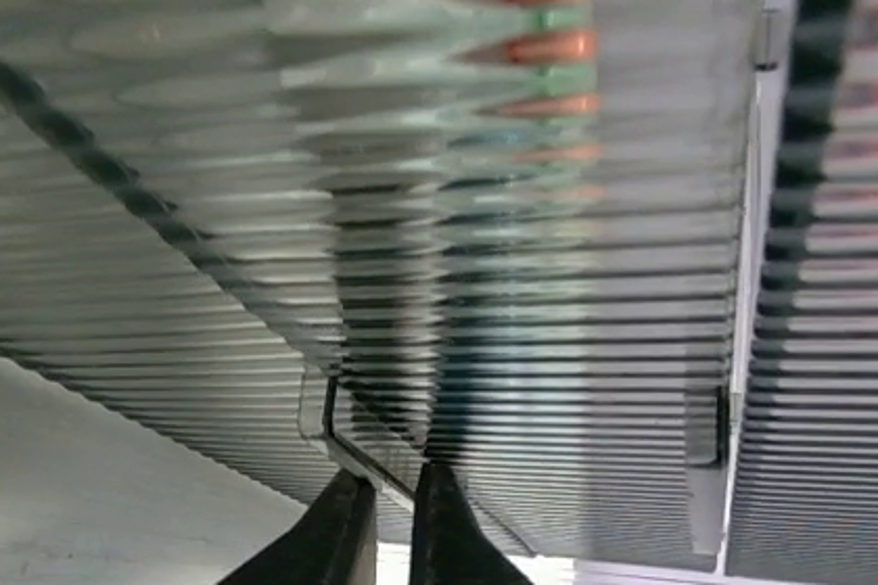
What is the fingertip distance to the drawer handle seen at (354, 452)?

0.9 inches

